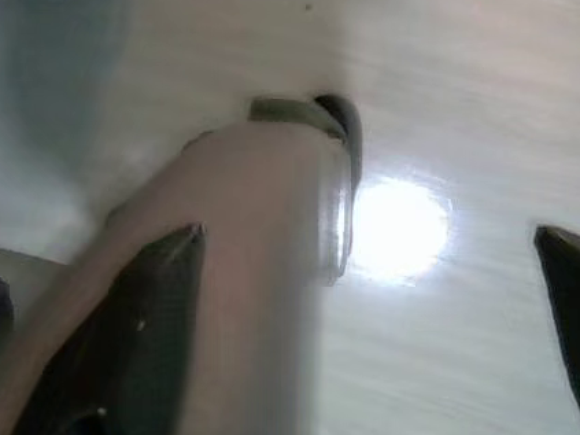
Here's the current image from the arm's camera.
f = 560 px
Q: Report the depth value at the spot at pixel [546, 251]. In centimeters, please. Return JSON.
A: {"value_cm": 10.9}
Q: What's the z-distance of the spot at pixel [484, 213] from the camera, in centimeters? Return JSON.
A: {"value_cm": 58.1}
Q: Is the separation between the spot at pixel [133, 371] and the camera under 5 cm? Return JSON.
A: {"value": false}
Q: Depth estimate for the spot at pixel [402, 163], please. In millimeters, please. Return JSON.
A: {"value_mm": 574}
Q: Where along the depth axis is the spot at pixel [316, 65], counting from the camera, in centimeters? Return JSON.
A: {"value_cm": 55.6}
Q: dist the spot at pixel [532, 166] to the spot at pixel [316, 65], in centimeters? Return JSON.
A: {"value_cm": 24.9}
